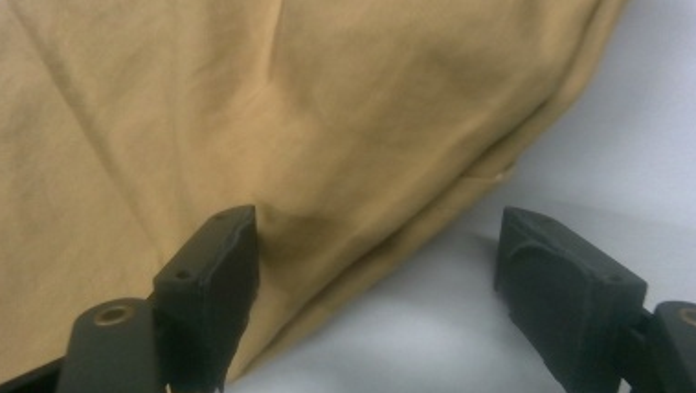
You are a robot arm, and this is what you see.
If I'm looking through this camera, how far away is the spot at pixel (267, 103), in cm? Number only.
12.9
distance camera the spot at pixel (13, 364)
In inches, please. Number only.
5.4
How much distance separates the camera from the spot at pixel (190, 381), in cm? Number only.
7.0
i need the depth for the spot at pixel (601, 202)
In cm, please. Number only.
11.7
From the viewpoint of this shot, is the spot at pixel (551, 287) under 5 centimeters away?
No.
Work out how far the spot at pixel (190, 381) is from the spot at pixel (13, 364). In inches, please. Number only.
4.6
